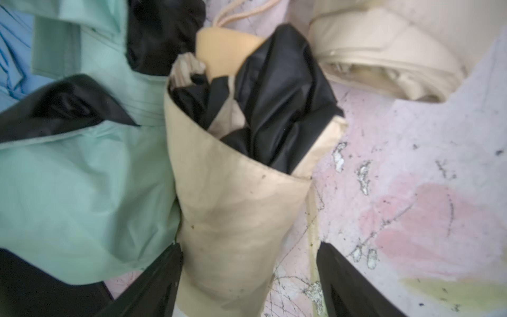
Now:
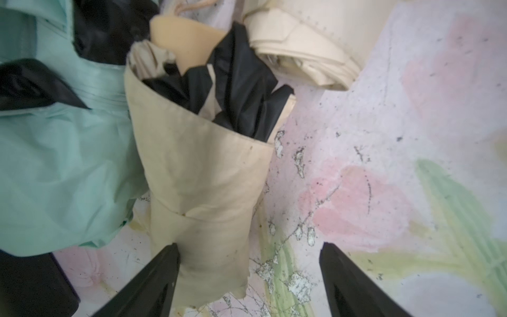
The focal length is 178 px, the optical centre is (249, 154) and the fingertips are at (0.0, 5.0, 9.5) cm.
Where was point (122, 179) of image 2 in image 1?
[173, 201]
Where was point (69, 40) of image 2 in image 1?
[120, 52]
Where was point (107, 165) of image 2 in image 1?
[160, 186]
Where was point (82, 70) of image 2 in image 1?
[132, 83]
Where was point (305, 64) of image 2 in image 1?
[403, 75]
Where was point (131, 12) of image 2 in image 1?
[182, 14]
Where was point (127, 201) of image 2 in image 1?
[177, 226]
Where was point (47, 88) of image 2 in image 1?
[97, 106]
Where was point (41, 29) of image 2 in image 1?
[86, 39]
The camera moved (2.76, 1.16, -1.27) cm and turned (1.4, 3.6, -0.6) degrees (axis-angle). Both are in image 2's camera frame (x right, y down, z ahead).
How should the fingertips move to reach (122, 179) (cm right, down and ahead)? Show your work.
In image 1: (173, 201)
Lens distortion: small
Corrected for the turn = (173, 201) rotated by (-1.4, -3.6, 0.6) degrees = (158, 206)
Parallax in x = 158 - 122 = 36 px
Pixels from centre = 158 - 249 = -91 px
Depth = (focal length * move right - pixels from centre * move ahead) / parallax = (178 * 2.76 - (-91) * (-1.27)) / 36 = (491.28 - 115.57) / 36 = 375.71 / 36 = 10.4 cm
Right of the camera = (x - centre x) * depth / focal length = (122 - 249) * 10.4 / 178 = -7.4 cm
Down from the camera = (y - centre y) * depth / focal length = (179 - 154) * 10.4 / 178 = 1.5 cm
Offset = (right, down, depth) - fingertips = (-7.4, 1.5, 10.4) - (0.0, 5.0, 9.5) = (-7.4, -3.5, 0.9) cm
Would the fingertips close on that exact spot? no
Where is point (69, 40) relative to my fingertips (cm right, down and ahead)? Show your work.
In image 1: (120, 52)
Lens distortion: small
Corrected for the turn = (120, 52) rotated by (-1.4, -3.6, 0.6) degrees = (105, 51)
Parallax in x = 105 - 69 = 36 px
Pixels from centre = 105 - 249 = -144 px
Depth = (focal length * move right - pixels from centre * move ahead) / parallax = (178 * 2.76 - (-144) * (-1.27)) / 36 = (491.28 - 182.88) / 36 = 308.4 / 36 = 8.6 cm
Right of the camera: about -8.7 cm
Down from the camera: about -5.1 cm
Offset = (right, down, depth) - fingertips = (-8.7, -5.1, 8.6) - (0.0, 5.0, 9.5) = (-8.7, -10.1, -0.9) cm
Would the fingertips close on that exact spot? no
